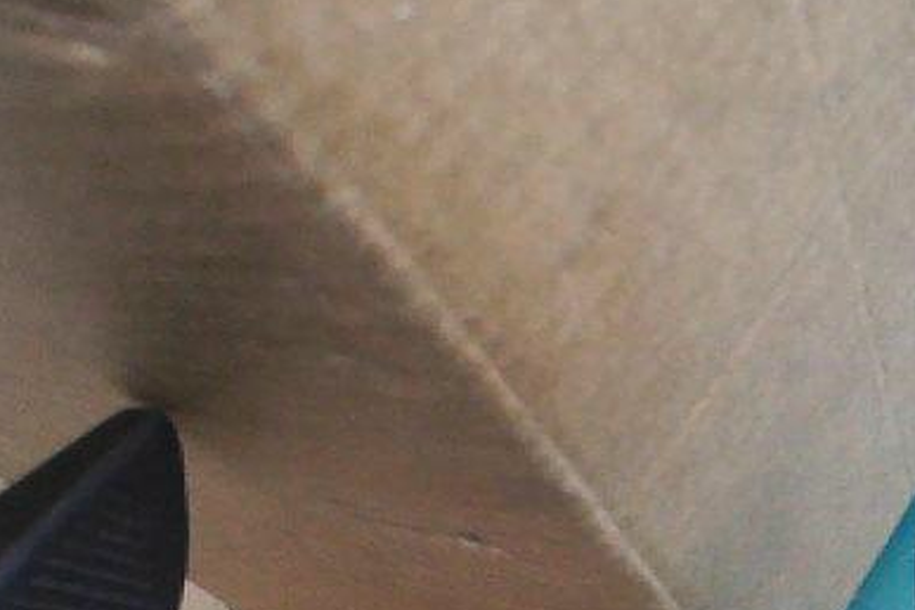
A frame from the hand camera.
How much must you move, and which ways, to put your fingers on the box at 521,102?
Left: 3 mm / up: 48 mm / back: 17 mm
